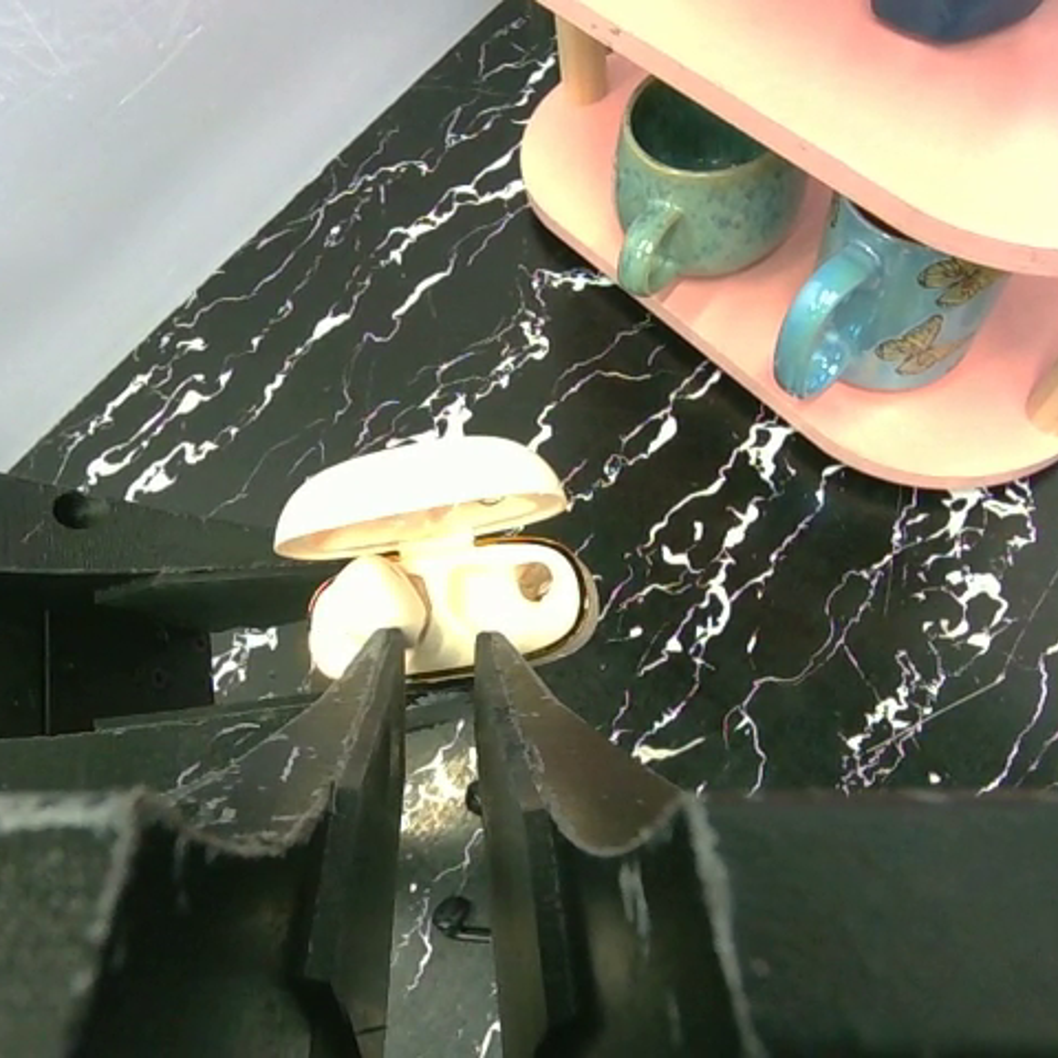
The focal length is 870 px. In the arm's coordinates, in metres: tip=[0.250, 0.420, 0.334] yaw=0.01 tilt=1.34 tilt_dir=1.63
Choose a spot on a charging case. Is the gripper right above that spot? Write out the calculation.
Charging case: at (406, 512)
Going straight down, the gripper lands at: (446, 668)
Offset right in the image ≈ -0.001 m
Offset up in the image ≈ 0.020 m
Image right, in the arm's axes = (cos(yaw), sin(yaw)) = (cos(0.01), sin(0.01)) = (1.000, 0.010)
Image up, in the arm's axes = (-sin(yaw), cos(yaw)) = (-0.010, 1.000)
Move = offset right × image right + offset up × image up = -0.001 × (1.000, 0.010) + 0.020 × (-0.010, 1.000) = (-0.001, 0.020) m
New position = tip + move = (0.250, 0.420) + (-0.001, 0.020) = (0.249, 0.440) m
Distance to move = √((-0.001)² + 0.020²) = 0.02002 m
Lined up (within 0.02 m)? 0.02002 ≥ 0.02, so no
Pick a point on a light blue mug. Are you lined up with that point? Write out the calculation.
Light blue mug: at (887, 314)
Going straight down, the gripper lands at: (446, 668)
Offset right in the image ≈ 0.162 m
Offset up in the image ≈ 0.218 m
Image right, in the arm's axes = (cos(yaw), sin(yaw)) = (cos(0.01), sin(0.01)) = (1.000, 0.010)
Image up, in the arm's axes = (-sin(yaw), cos(yaw)) = (-0.010, 1.000)
Move = offset right × image right + offset up × image up = 0.162 × (1.000, 0.010) + 0.218 × (-0.010, 1.000) = (0.160, 0.220) m
New position = tip + move = (0.250, 0.420) + (0.160, 0.220) = (0.410, 0.640) m
Distance to move = √(0.160² + 0.220²) = 0.272 m
Lined up (within 0.02 m)? 0.272 ≥ 0.02, so no
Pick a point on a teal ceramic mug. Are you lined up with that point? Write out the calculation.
Teal ceramic mug: at (706, 199)
Going straight down, the gripper lands at: (446, 668)
Offset right in the image ≈ 0.093 m
Offset up in the image ≈ 0.301 m
Image right, in the arm's axes = (cos(yaw), sin(yaw)) = (cos(0.01), sin(0.01)) = (1.000, 0.010)
Image up, in the arm's axes = (-sin(yaw), cos(yaw)) = (-0.010, 1.000)
Move = offset right × image right + offset up × image up = 0.093 × (1.000, 0.010) + 0.301 × (-0.010, 1.000) = (0.090, 0.302) m
New position = tip + move = (0.250, 0.420) + (0.090, 0.302) = (0.340, 0.722) m
Distance to move = √(0.090² + 0.302²) = 0.315 m
Lined up (within 0.02 m)? 0.315 ≥ 0.02, so no
